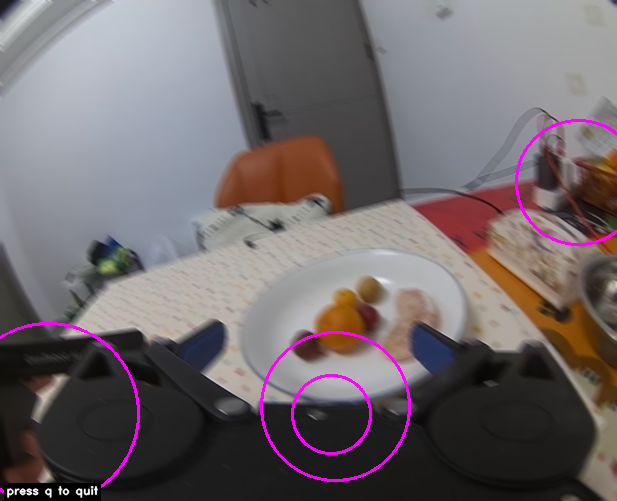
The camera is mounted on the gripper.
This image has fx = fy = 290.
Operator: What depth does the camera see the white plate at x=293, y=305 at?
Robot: 12.2 inches or so.
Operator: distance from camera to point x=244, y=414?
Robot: About 2.1 inches.
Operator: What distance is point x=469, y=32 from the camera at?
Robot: Looks like 25.3 inches.
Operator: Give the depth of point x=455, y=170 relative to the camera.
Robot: The depth is 43.3 inches.
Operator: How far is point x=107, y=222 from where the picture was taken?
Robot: Roughly 63.9 inches.
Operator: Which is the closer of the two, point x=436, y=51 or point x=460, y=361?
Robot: Point x=460, y=361 is the nearer one.
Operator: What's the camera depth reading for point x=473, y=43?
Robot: Its depth is about 25.8 inches.
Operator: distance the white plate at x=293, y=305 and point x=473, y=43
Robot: They're about 39.2 inches apart.
